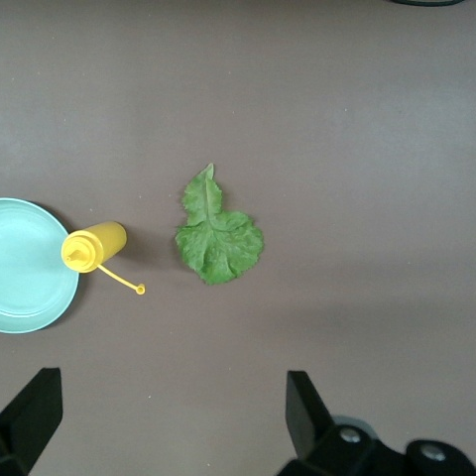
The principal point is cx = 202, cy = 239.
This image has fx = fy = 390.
Locate the green lettuce leaf in 3D relative to the camera. Output x, y, z in m, where the axes are x right, y down, z forward.
Answer: (0.027, 0.005, 0.556)
Give the vector from the gripper fingertips to the yellow squeeze bottle in m, in the camera frame with x right, y down, z forward.
Answer: (-0.114, -0.050, 0.248)
